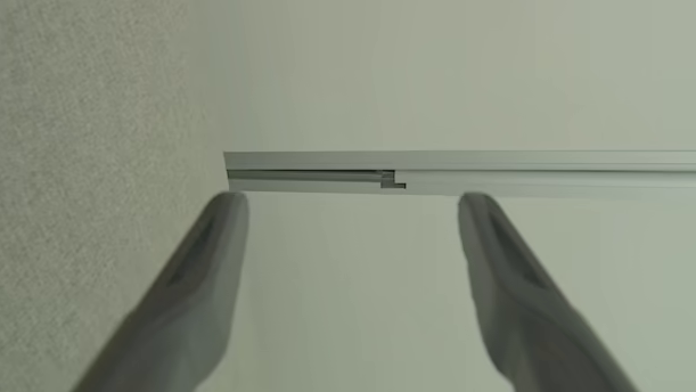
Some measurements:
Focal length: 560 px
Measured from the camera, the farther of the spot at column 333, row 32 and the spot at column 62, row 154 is the spot at column 333, row 32.
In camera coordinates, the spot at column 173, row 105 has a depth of 332 millimetres.
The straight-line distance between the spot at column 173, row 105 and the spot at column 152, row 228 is 78 millimetres.
